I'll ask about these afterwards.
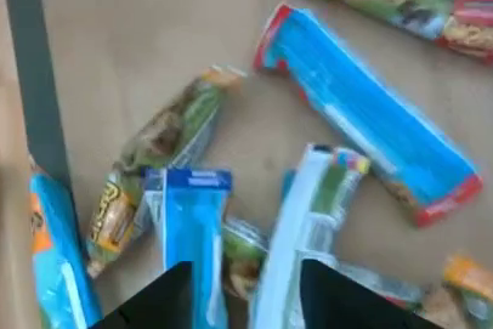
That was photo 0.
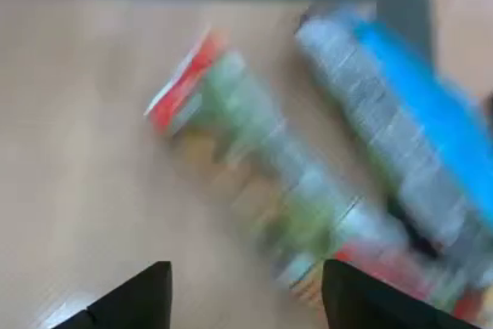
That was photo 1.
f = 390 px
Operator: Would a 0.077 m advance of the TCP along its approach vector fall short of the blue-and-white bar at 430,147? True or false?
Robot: False.
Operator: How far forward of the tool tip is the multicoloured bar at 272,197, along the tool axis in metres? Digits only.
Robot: 0.032
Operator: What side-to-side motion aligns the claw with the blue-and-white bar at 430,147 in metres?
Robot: 0.064 right
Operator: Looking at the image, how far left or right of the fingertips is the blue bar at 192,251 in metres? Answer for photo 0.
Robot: 0.021 left
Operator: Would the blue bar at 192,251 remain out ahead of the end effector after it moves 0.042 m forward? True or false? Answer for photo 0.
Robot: True.
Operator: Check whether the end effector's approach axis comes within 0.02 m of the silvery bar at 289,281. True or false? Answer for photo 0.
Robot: False.
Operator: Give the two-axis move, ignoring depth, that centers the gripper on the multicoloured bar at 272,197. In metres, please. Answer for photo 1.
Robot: 0.010 right / 0.014 up
